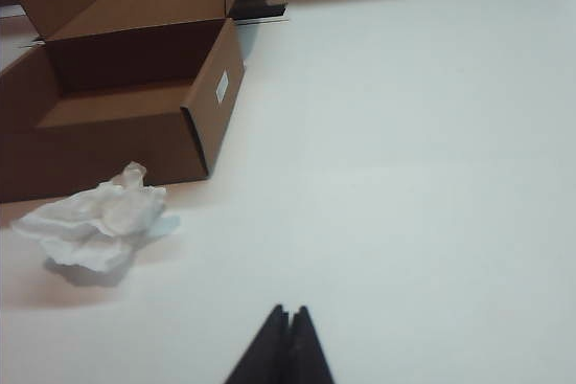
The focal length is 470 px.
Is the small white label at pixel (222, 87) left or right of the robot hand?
left
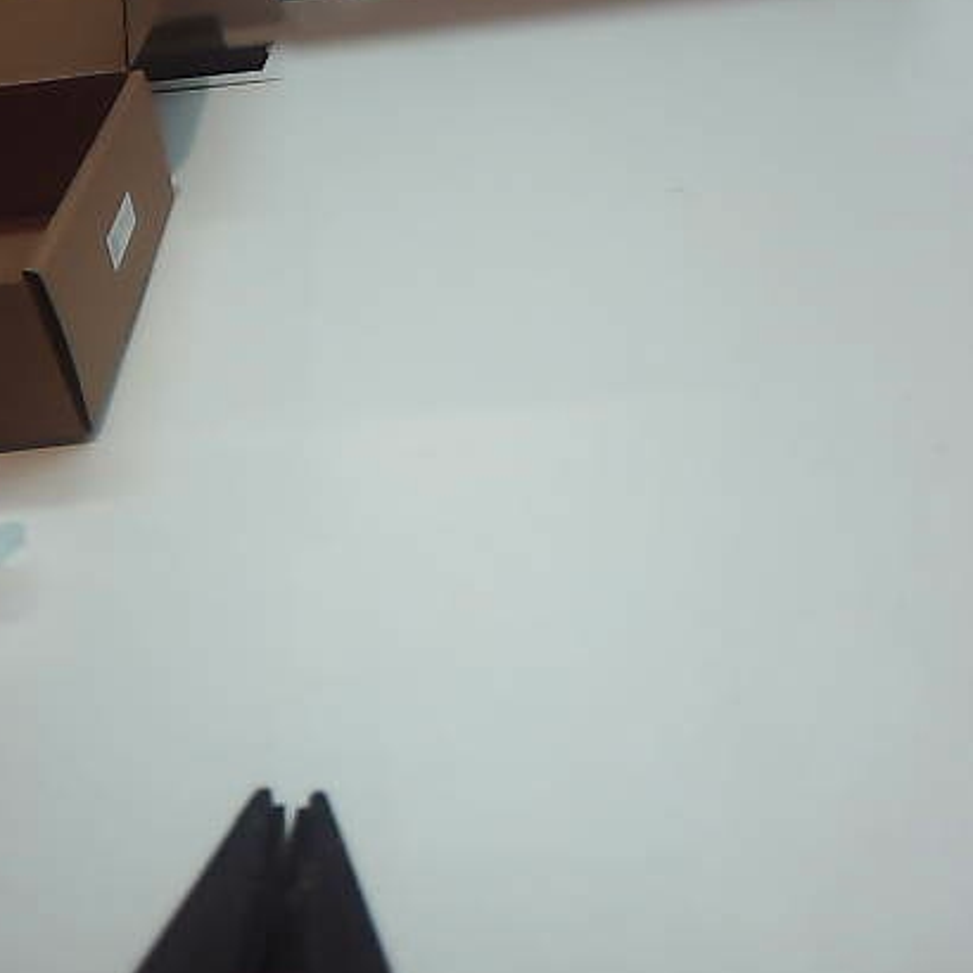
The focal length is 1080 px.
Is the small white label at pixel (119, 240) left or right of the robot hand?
left
